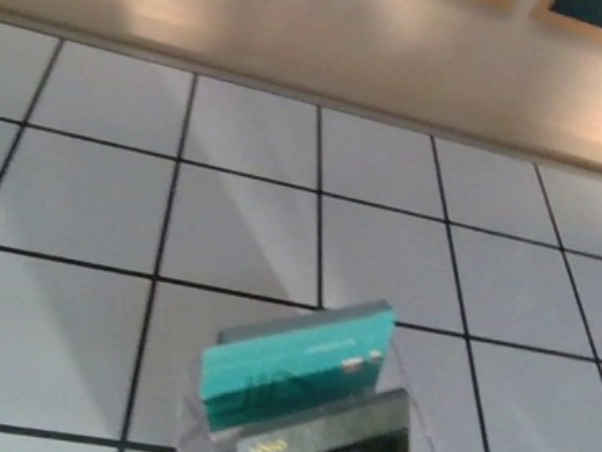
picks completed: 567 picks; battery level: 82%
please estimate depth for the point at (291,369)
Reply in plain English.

Around 0.286 metres.

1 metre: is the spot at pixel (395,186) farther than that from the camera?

No

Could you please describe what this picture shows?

A teal, box-like item and a darker item beside it appear at the bottom of the view, in front of a pale surface of square tiles with dark lines and a beige band along the top.

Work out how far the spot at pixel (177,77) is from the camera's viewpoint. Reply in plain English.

Its depth is about 0.492 metres.

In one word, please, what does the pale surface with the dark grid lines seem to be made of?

Tile

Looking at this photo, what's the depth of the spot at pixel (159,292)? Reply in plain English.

Depth: 0.364 metres.

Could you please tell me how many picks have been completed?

567 picks

